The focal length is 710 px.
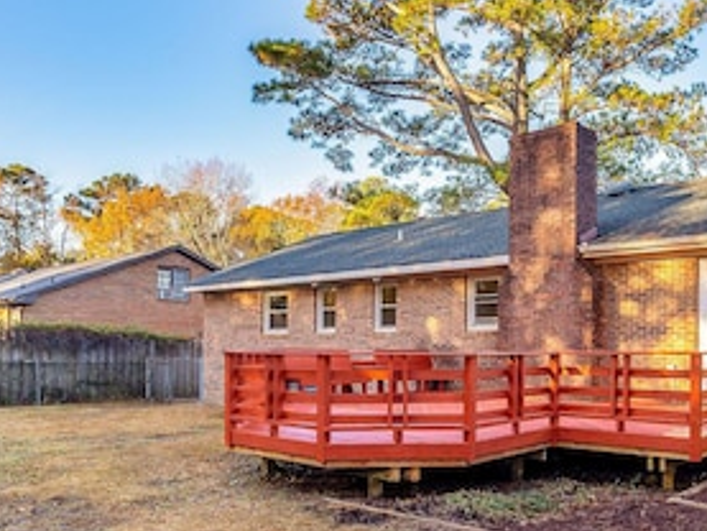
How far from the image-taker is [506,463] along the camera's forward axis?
299 inches

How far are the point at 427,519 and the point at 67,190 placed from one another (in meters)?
42.9

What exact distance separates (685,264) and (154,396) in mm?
15178

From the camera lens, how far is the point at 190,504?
6.77 m

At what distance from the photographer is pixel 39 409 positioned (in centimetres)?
1767

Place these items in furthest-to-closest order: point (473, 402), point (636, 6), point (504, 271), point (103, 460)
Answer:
point (636, 6), point (504, 271), point (103, 460), point (473, 402)

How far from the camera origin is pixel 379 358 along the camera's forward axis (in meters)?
7.64

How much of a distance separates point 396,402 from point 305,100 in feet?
46.0

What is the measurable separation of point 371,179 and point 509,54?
808 cm

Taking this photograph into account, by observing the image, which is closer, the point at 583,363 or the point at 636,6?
the point at 583,363

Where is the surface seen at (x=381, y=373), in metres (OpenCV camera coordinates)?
(0.30, 1.06, 6.86)

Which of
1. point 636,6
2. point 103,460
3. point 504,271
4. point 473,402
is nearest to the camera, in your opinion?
point 473,402

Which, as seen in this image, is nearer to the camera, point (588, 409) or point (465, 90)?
point (588, 409)

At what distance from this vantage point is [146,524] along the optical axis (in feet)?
19.6

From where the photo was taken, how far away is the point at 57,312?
81.9ft

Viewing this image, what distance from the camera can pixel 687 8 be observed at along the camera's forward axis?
16289 mm

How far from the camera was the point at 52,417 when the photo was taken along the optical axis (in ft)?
51.8

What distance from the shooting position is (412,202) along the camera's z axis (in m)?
25.5

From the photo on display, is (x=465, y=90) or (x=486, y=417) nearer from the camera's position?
(x=486, y=417)

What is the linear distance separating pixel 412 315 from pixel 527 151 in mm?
3800

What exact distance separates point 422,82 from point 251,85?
442cm

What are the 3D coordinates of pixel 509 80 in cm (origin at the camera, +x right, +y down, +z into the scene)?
(423, -482, 1909)

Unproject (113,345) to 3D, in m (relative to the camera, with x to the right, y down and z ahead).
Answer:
(-6.20, 2.27, 20.24)
